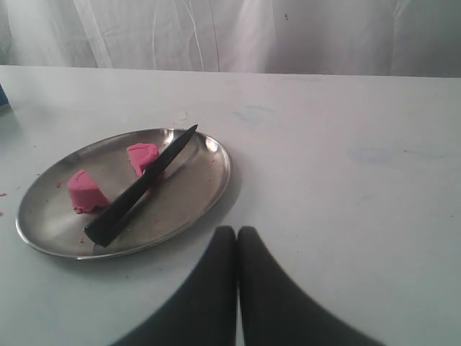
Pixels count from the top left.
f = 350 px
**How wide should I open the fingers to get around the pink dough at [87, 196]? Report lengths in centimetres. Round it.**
4 centimetres

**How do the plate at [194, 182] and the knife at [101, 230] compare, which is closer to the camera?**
the knife

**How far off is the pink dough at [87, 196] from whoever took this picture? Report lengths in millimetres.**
411 millimetres

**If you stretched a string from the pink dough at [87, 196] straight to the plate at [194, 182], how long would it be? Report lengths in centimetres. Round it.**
12 centimetres

